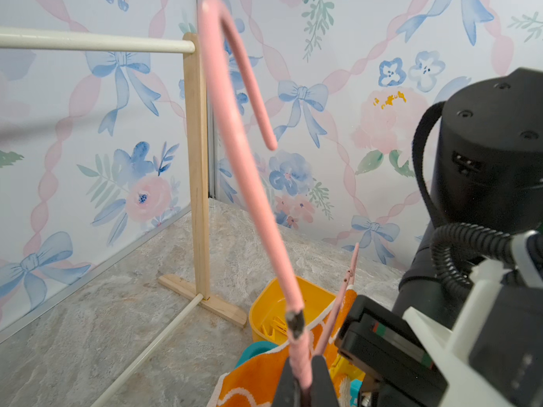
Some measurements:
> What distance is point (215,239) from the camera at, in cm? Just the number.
75.6
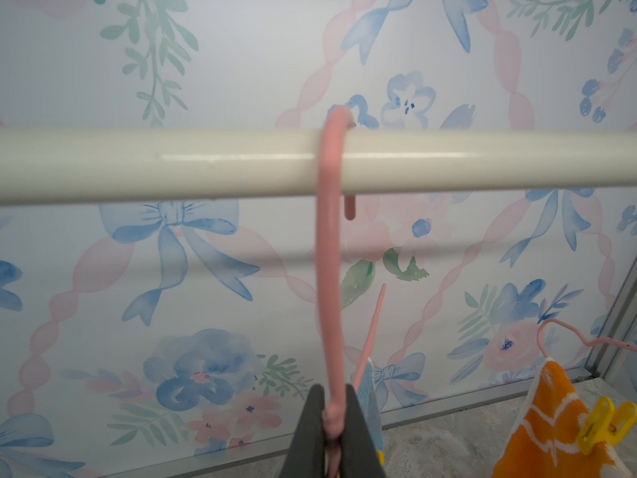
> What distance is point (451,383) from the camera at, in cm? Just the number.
50.4
